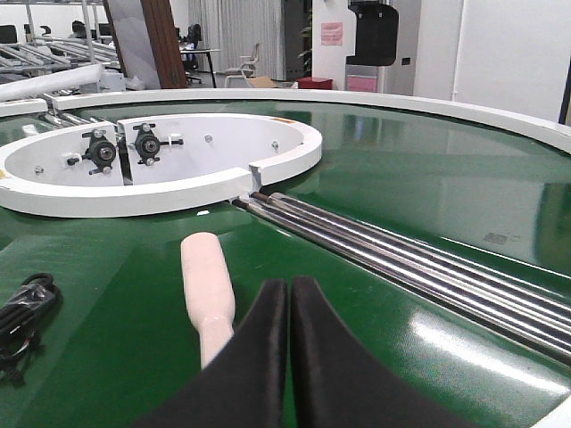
> So is the spot at pixel x=43, y=209 further from the camera than 270 mm, would you say? (Y/N)
Y.
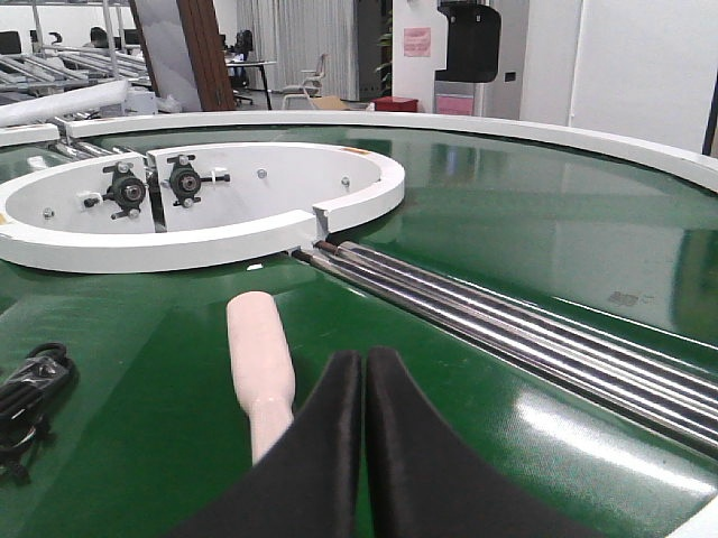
> So is the spot at pixel x=92, y=139 further from the camera than 700 mm, would you say? (Y/N)
Y.
